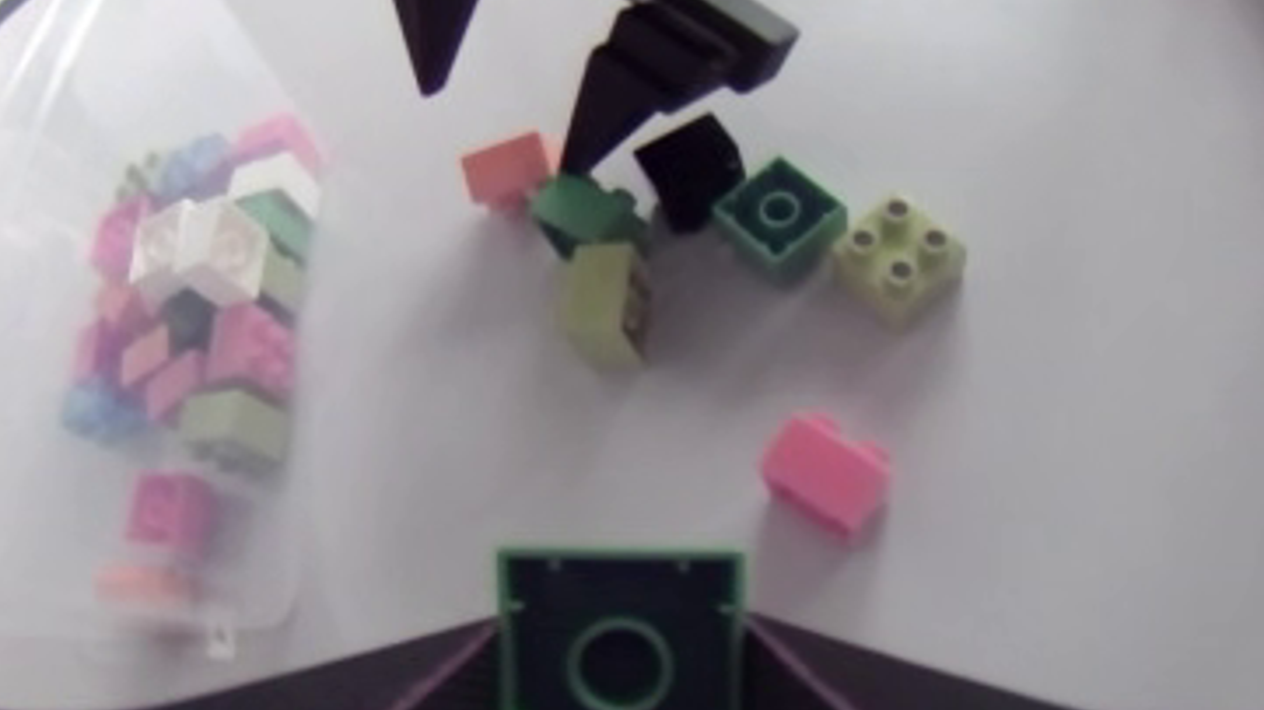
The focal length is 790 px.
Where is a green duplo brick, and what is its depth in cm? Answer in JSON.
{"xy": [586, 215], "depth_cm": 25.4}
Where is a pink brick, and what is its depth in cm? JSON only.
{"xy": [828, 470], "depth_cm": 20.4}
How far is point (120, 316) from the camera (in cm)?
20.3
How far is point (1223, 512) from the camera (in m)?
0.191
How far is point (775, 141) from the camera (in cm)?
28.0
